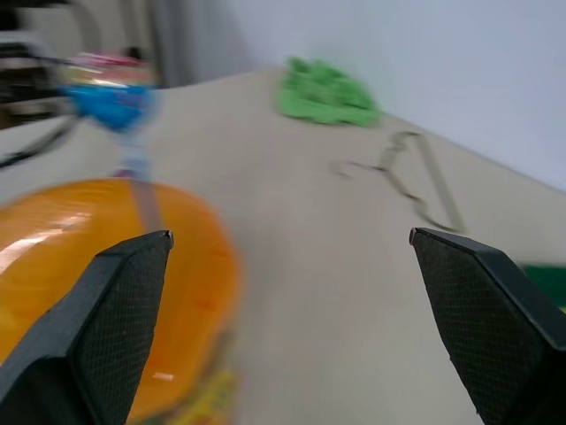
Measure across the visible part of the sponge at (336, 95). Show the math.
Physical size ≈ 20.3 cm
Edge pixels: (280, 83), (376, 104)
Size in pixels = sqrt((376 - 280)^2 + (104 - 83)^2) = 98 px
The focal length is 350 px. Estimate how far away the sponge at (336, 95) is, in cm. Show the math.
Distance from the camera = focal length * physical size / size in pixels = 350 * 20.3 / 98 = 72.5 cm
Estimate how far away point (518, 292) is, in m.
0.06
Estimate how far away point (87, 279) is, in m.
0.07
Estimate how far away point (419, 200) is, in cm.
46.2
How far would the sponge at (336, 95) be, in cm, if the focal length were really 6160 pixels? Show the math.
Distance from the camera = focal length * physical size / size in pixels = 6160 * 20.3 / 98 = 1276.0 cm
